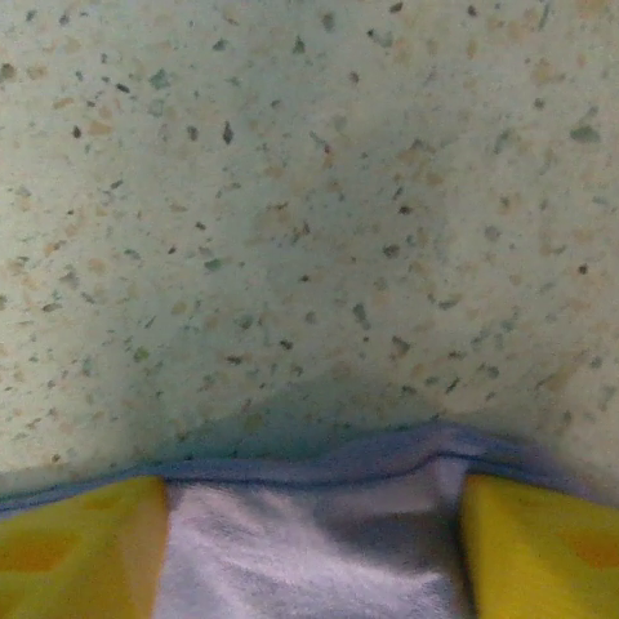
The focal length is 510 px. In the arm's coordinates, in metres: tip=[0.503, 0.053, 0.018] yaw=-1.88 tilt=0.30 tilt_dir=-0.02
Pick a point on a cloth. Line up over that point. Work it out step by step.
Cloth: at (344, 534)
Spot straight below the gripper: (312, 502)
Error right in the picture: about 0.005 m
Error up in the picture: about -0.004 m
Picture right, in the arm's axes = (cos(yaw), sin(yaw)) = (cos(-1.88), sin(-1.88)) = (-0.304, -0.953)
Picture up, in the arm's axes = (-sin(yaw), cos(yaw)) = (0.953, -0.304)
Move = error right * picture right + error up * picture up = 0.005 * (-0.304, -0.953) + (-0.004) * (0.953, -0.304) = (-0.005, -0.004) m
Goal = tip + move = (0.503, 0.053) + (-0.005, -0.004) = (0.498, 0.049) m
Length of the move = sqrt((-0.005)^2 + (-0.004)^2) = 0.006 m
Lined up before the move (within 0.02 m)? 0.006 < 0.02, so yes
